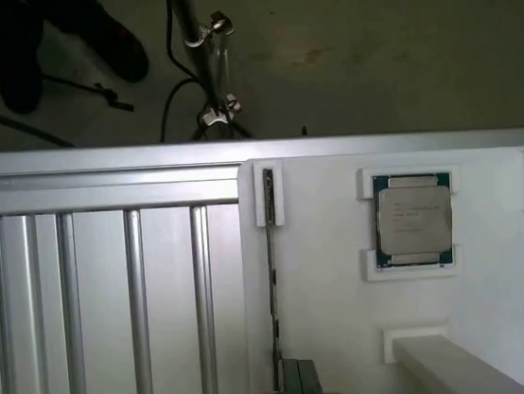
The physical width of the processor chip @ [412, 203] comes out to 0.043 m.
